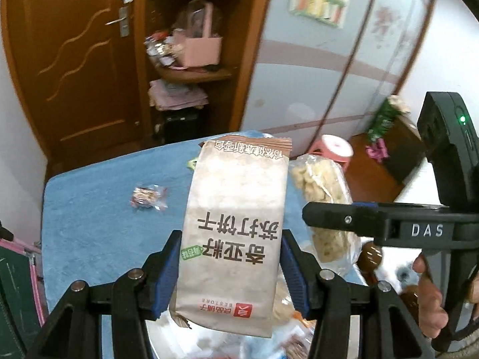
If I'm looking through this camera, how far away is the blue table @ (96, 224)?

37.5cm

I'd like the distance from the camera to the brown paper cracker bag.

10.8cm

I'd like to know the width of the brown paper cracker bag.

5.4cm

